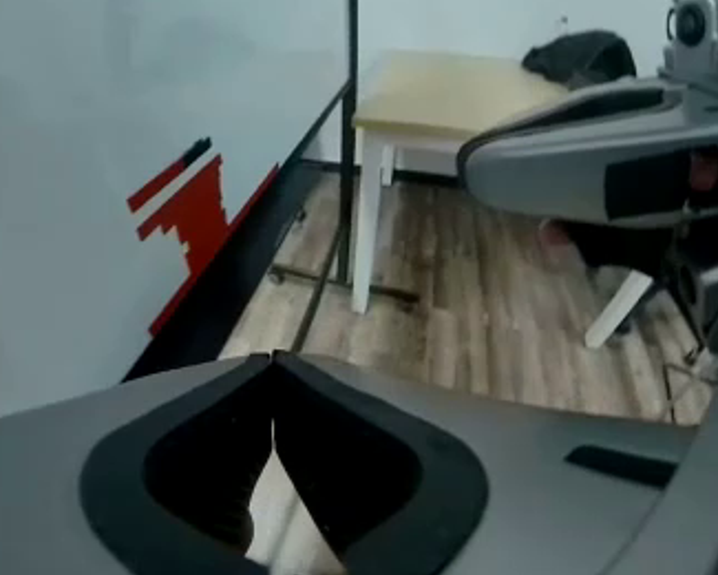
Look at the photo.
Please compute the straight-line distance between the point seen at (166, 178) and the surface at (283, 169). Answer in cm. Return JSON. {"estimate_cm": 22.8}
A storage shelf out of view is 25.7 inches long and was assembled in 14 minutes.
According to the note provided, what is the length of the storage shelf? The storage shelf is 25.7 inches long.
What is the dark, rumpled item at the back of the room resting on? The light-topped table
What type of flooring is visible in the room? The floor has a wood-plank appearance.
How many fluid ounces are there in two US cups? There are 16 US fluid ounces in two US cups.
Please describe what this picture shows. The picture shows a view past closed gripper jaws toward a room with a light-topped table, a whiteboard-like panel bearing red shapes, and another grey mechanical arm on the right.
